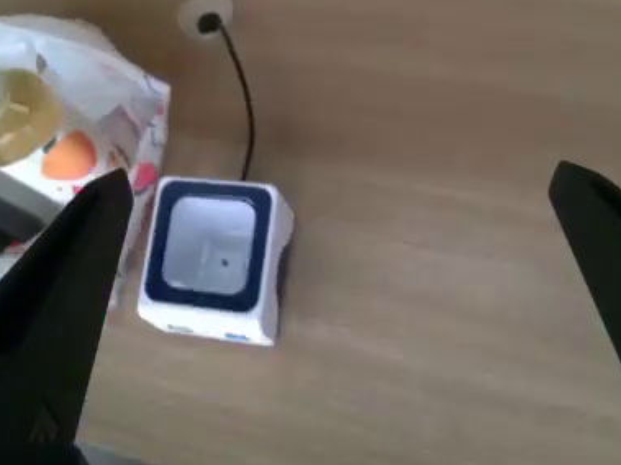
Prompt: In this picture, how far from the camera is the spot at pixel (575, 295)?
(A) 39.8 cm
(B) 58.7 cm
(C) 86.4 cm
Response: A

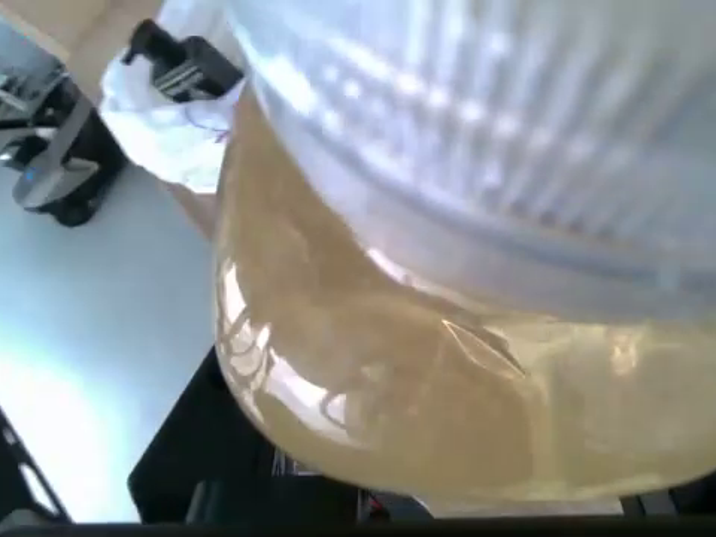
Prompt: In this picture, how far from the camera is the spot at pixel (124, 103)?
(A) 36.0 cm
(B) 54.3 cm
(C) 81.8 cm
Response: B

